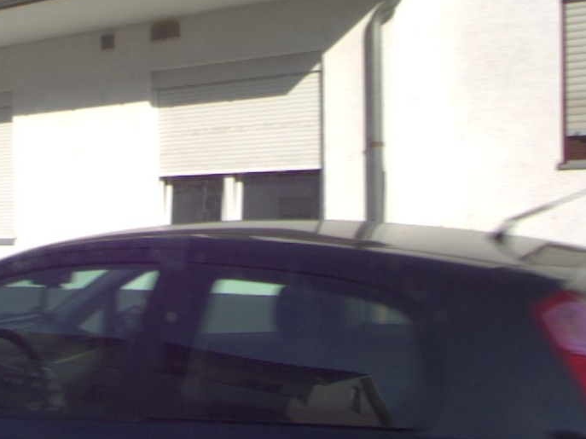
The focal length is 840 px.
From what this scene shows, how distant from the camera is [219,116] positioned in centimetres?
803

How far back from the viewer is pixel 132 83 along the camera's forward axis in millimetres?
8246

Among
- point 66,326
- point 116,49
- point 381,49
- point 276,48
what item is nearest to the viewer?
point 66,326

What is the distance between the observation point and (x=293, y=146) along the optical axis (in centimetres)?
774

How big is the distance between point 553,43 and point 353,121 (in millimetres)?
1648

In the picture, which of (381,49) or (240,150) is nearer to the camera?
(381,49)

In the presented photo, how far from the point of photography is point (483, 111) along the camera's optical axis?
756cm

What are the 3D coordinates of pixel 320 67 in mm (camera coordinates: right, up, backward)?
(213, 1291, -7638)

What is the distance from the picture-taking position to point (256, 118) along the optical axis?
7866mm

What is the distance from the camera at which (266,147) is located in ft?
25.7

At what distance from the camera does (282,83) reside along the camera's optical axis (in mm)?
7762

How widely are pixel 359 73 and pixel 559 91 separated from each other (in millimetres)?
1562

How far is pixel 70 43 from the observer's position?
8.56 meters

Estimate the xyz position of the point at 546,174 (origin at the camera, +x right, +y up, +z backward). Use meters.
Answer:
(1.99, 0.35, -7.38)

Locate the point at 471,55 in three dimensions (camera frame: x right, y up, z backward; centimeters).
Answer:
(146, 133, -760)

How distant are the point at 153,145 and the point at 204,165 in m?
0.60

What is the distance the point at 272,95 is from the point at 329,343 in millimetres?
4755

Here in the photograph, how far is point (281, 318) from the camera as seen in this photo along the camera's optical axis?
118 inches

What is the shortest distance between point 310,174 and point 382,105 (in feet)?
3.37

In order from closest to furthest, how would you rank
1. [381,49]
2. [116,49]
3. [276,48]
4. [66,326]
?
[66,326] → [381,49] → [276,48] → [116,49]

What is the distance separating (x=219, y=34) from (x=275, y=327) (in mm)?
5382

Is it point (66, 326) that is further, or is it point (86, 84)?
point (86, 84)

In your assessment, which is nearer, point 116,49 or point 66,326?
point 66,326
